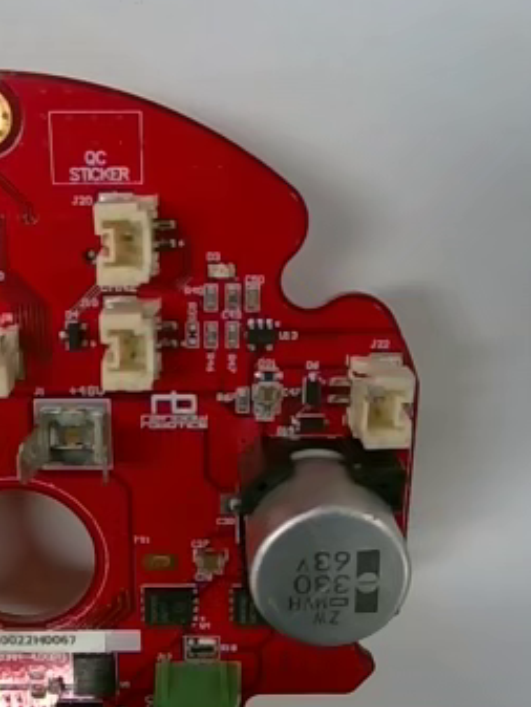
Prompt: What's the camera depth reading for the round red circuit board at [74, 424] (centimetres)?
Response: 9.4

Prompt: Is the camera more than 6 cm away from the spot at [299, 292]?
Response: Yes.

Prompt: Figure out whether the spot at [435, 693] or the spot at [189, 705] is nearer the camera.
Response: spot at [189, 705]

